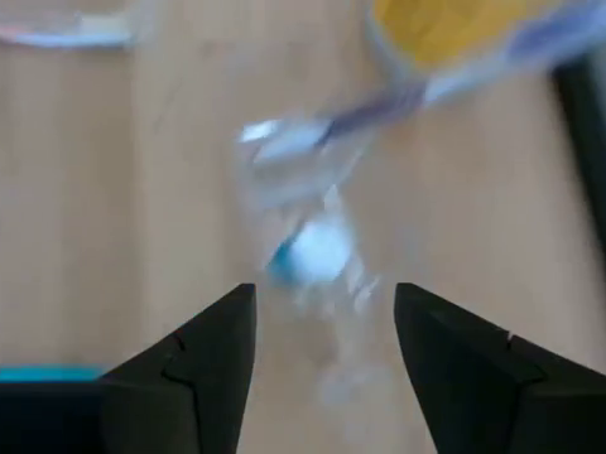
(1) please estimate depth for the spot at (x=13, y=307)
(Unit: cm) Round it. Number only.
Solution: 22
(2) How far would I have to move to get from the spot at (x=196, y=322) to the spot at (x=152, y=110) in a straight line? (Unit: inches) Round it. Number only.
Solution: 8
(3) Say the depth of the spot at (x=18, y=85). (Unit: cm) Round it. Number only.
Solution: 25
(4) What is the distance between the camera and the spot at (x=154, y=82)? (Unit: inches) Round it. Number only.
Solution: 10
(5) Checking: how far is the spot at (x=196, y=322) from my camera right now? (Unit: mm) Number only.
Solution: 79
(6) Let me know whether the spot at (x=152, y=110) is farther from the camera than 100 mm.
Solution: yes
